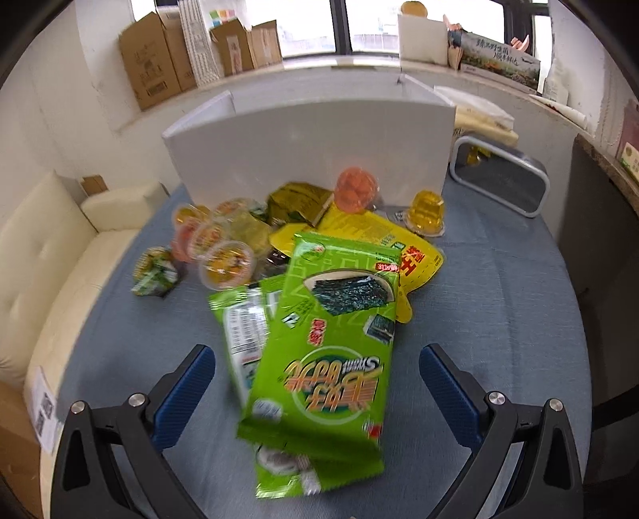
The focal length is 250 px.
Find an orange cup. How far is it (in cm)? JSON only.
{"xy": [356, 188], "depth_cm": 19.9}
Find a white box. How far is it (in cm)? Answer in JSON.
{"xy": [312, 140], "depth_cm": 18.9}
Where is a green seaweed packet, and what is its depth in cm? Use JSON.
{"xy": [332, 347], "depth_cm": 11.6}
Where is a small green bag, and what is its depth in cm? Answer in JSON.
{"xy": [156, 276], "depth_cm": 19.5}
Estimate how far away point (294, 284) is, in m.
0.14
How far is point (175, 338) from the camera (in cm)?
16.7
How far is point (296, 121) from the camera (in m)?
0.17
